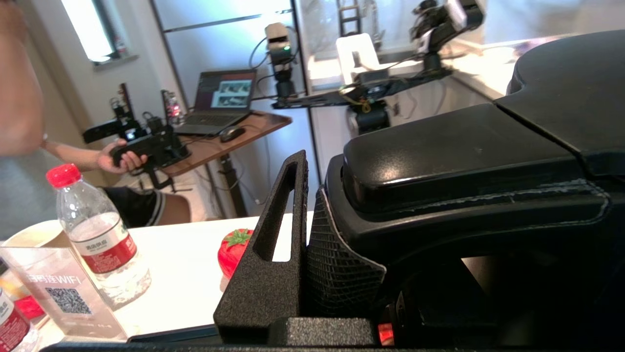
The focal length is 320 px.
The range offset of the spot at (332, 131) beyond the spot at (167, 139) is 68cm.
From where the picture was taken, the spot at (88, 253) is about 41cm away.
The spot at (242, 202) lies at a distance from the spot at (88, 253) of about 109cm.
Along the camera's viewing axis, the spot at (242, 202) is 151cm out.
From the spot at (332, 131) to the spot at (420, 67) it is 55cm.
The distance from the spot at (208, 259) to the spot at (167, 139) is 64cm.
